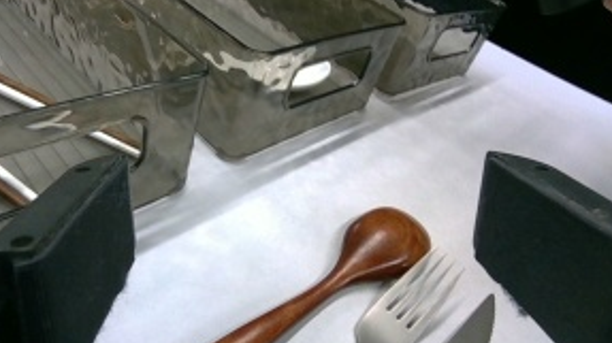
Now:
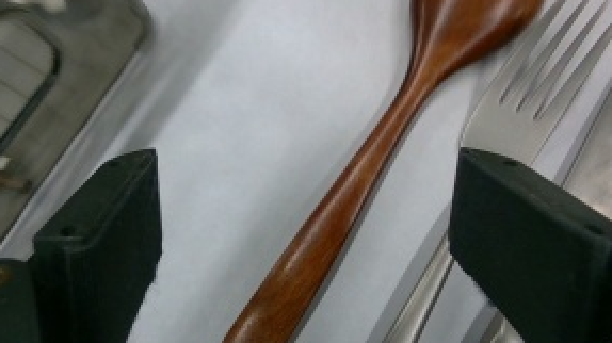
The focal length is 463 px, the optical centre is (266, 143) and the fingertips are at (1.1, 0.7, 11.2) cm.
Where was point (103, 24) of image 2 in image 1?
[155, 174]
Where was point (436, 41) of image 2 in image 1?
[355, 258]
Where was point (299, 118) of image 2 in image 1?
[256, 272]
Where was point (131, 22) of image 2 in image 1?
[170, 180]
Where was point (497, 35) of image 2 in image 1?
[393, 268]
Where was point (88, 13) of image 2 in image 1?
[151, 166]
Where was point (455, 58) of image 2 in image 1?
[365, 272]
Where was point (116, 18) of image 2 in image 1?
[163, 174]
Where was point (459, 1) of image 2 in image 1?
[375, 242]
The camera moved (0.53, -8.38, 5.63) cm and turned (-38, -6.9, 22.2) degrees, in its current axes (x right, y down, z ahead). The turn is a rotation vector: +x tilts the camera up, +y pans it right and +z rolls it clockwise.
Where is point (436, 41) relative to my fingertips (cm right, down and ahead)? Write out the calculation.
In image 1: (355, 258)
Lens distortion: small
Without the rotation = (355, 258) rotated by (38, 6.9, -22.2) degrees = (402, -120)
Shift in y = -120 - 41 = -161 px
Pixels from centre = -120 - 143 = -263 px
Depth = (focal length * move down - pixels from centre * move ahead) / shift = (463 * (-8.38) - (-263) * 5.63) / (-161) = (-3879.94 - (-1480.69)) / (-161) = -2399.25 / (-161) = 14.9 cm
Right of the camera = (x - centre x) * depth / focal length = (436 - 266) * 14.9 / 463 = 5.5 cm
Down from the camera = (y - centre y) * depth / focal length = (41 - 143) * 14.9 / 463 = -3.3 cm
From the fingertips = (right, down, depth) - fingertips = (5.5, -3.3, 14.9) - (1.1, 0.7, 11.2) = (4.4, -4.0, 3.7) cm
If I closed now, would that point be between the fingertips? no
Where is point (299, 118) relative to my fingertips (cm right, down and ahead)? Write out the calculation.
In image 1: (256, 272)
Lens distortion: small
Without the rotation = (256, 272) rotated by (38, 6.9, -22.2) degrees = (302, -59)
Shift in y = -59 - 118 = -177 px
Pixels from centre = -59 - 143 = -202 px
Depth = (focal length * move down - pixels from centre * move ahead) / shift = (463 * (-8.38) - (-202) * 5.63) / (-177) = (-3879.94 - (-1137.26)) / (-177) = -2742.68 / (-177) = 15.5 cm
Right of the camera = (x - centre x) * depth / focal length = (299 - 266) * 15.5 / 463 = 1.1 cm
Down from the camera = (y - centre y) * depth / focal length = (118 - 143) * 15.5 / 463 = -0.8 cm
From the fingertips = (right, down, depth) - fingertips = (1.1, -0.8, 15.5) - (1.1, 0.7, 11.2) = (0.0, -1.5, 4.3) cm
If I closed now, would that point be between the fingertips? no
